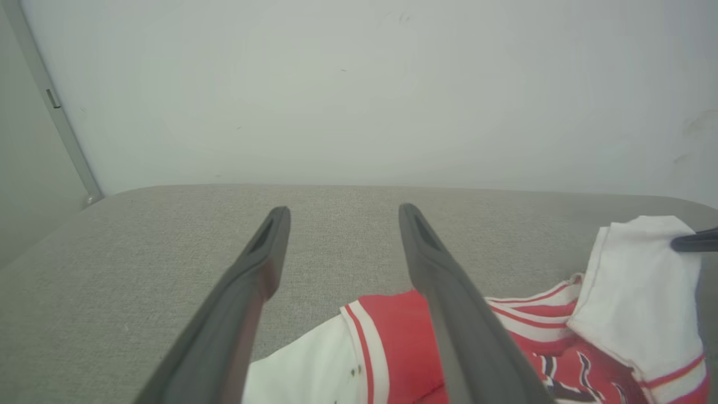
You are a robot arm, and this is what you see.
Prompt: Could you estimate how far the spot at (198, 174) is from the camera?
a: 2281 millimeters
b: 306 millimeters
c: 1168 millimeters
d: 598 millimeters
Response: d

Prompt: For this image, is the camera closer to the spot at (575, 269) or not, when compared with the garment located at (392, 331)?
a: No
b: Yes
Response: a

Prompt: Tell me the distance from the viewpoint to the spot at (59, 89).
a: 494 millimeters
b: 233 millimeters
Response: a

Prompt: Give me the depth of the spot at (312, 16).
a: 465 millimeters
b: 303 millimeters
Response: a

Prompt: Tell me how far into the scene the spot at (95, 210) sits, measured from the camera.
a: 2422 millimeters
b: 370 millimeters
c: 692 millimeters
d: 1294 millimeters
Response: b

